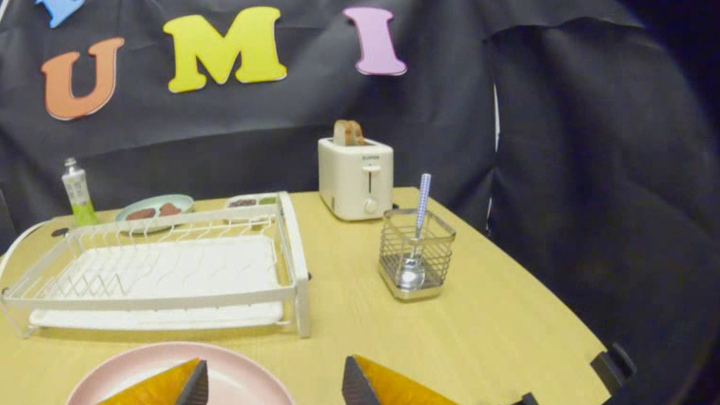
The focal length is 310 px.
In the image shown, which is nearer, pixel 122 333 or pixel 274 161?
pixel 122 333

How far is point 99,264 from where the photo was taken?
0.366 metres

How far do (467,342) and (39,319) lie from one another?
21.50 inches

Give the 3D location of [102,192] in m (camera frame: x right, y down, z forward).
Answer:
(-0.776, -0.069, 0.700)

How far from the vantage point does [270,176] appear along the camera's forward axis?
0.875m

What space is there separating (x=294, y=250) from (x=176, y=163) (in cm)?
67.2

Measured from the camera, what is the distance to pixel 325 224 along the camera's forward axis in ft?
2.084

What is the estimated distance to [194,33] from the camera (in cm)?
67.9

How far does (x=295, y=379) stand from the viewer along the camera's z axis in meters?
0.240

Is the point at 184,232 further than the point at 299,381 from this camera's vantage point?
Yes

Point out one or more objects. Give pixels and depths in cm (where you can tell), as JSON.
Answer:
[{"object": "light green dish", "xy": [153, 210], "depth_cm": 65.9}, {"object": "light wooden table", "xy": [500, 340], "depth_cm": 30.4}, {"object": "cream toaster", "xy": [356, 177], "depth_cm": 60.8}, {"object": "small square wire basket", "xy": [417, 250]}, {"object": "white wire dish rack", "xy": [158, 274]}]

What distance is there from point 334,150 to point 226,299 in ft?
1.414

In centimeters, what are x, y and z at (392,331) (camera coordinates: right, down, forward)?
(4.4, 16.5, 32.3)

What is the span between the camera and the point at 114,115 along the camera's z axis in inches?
25.92

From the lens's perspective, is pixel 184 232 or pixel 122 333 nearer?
pixel 122 333

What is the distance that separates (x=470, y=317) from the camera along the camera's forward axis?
1.146 feet

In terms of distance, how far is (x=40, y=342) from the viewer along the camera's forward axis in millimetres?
183

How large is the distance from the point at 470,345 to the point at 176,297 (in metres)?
0.327
